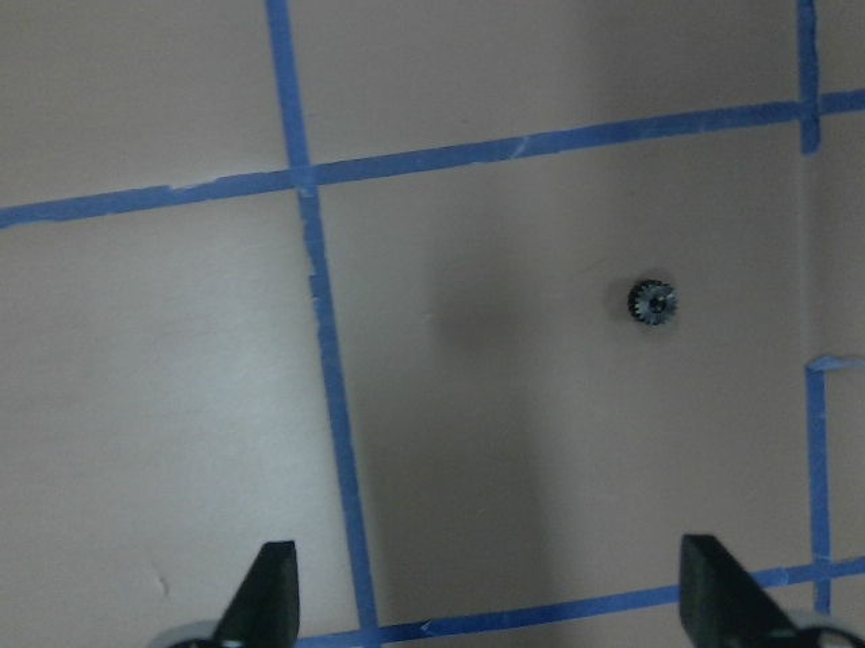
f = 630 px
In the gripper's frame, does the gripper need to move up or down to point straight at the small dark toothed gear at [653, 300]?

up

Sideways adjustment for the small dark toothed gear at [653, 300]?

right by 92 mm

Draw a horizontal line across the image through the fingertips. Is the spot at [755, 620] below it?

yes

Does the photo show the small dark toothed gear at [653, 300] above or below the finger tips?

above

